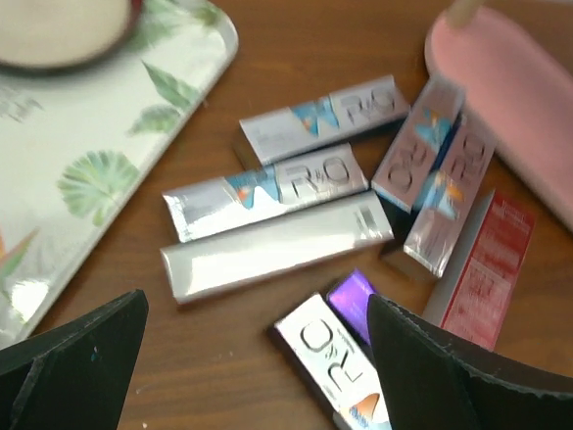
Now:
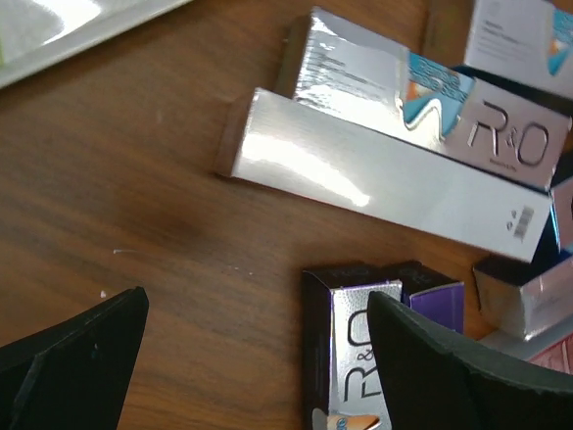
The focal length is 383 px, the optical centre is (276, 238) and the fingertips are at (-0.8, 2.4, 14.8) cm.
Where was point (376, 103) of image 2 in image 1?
[226, 211]
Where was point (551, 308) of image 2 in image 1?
[438, 243]
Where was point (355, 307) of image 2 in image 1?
[299, 325]
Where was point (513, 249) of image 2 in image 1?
[376, 236]
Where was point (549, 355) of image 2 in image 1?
[468, 274]
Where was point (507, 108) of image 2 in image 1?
[303, 163]
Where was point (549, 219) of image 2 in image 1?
[384, 202]
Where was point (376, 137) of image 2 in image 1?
[241, 230]
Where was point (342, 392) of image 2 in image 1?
[335, 388]
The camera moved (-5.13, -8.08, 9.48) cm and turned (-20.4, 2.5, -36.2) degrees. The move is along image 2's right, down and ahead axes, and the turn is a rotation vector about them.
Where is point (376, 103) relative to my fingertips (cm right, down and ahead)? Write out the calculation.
Same point in image 1: (226, 211)
Lens distortion: small
Corrected for the turn = (226, 211) rotated by (20.4, -2.5, 36.2) degrees = (277, 39)
Shift in x = 277 - 376 = -99 px
Pixels from centre = 277 - 276 = 1 px
Depth = (focal length * move right - pixels from centre * move ahead) / shift = (383 * (-5.13) - 1 * 9.48) / (-99) = (-1964.79 - 9.48) / (-99) = -1974.27 / (-99) = 19.9 cm
Right of the camera = (x - centre x) * depth / focal length = (376 - 276) * 19.9 / 383 = 5.2 cm
Down from the camera = (y - centre y) * depth / focal length = (103 - 238) * 19.9 / 383 = -7.0 cm
From the fingertips = (right, down, depth) - fingertips = (5.2, -7.0, 19.9) - (-0.8, 2.4, 14.8) = (6.0, -9.4, 5.1) cm
Between the fingers? no
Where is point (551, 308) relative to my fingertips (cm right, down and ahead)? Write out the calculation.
Same point in image 1: (438, 243)
Lens distortion: small
Corrected for the turn = (438, 243) rotated by (20.4, -2.5, 36.2) degrees = (429, 205)
Shift in x = 429 - 551 = -122 px
Pixels from centre = 429 - 276 = 153 px
Depth = (focal length * move right - pixels from centre * move ahead) / shift = (383 * (-5.13) - 153 * 9.48) / (-122) = (-1964.79 - 1450.44) / (-122) = -3415.23 / (-122) = 28.0 cm
Right of the camera: about 20.4 cm
Down from the camera: about 5.2 cm
From the fingertips = (right, down, depth) - fingertips = (20.4, 5.2, 28.0) - (-0.8, 2.4, 14.8) = (21.2, 2.8, 13.2) cm
Between the fingers? no
